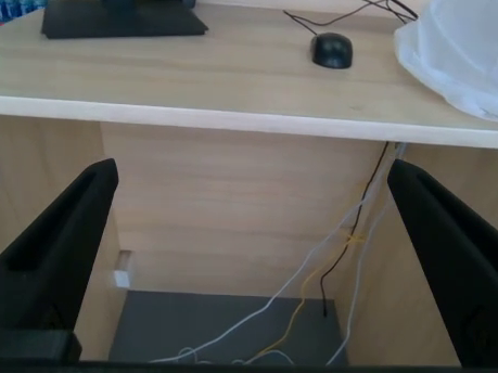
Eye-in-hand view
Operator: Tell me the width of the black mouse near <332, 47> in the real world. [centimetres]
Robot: 5.1 cm
